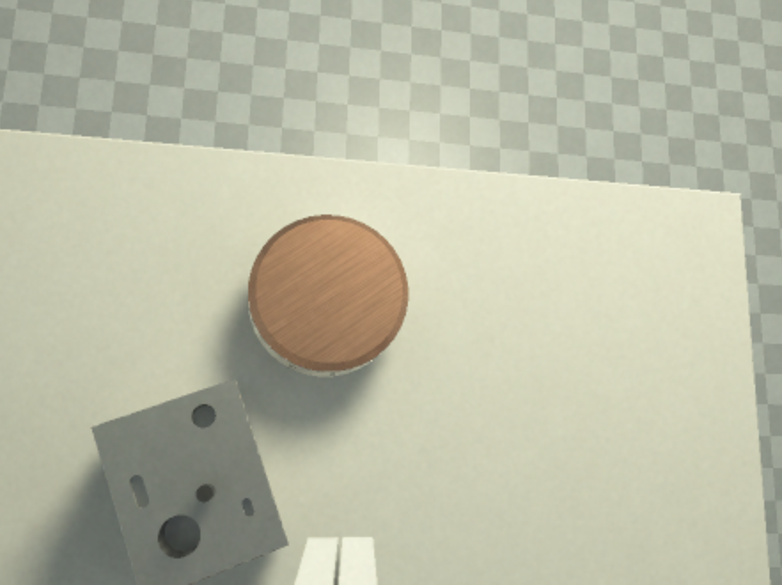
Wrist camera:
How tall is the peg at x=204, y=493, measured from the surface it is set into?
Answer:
2.2 centimeters.
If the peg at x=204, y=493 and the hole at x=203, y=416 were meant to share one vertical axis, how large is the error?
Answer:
3.4 centimeters.
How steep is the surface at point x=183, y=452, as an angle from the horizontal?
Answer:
0°.
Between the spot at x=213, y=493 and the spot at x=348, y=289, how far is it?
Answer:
12.6 centimeters.
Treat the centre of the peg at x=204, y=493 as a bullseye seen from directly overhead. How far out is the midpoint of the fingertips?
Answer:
3.8 centimeters.
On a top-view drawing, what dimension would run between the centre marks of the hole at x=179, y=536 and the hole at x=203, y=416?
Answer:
5.3 centimeters.
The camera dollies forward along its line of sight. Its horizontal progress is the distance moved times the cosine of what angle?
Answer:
76°.
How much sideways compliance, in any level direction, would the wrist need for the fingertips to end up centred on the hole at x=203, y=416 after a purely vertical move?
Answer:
5.6 centimeters.
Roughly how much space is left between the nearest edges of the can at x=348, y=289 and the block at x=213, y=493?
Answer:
2.5 centimeters.
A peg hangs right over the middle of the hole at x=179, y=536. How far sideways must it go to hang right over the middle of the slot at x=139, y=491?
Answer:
2.7 centimeters.
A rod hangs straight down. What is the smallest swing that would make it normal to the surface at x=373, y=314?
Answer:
0°.
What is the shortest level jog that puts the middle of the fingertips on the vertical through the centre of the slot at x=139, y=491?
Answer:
6.7 centimeters.
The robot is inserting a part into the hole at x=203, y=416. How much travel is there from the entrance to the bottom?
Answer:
1.3 centimeters.
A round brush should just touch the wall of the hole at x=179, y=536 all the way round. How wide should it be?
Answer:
1.8 centimeters.
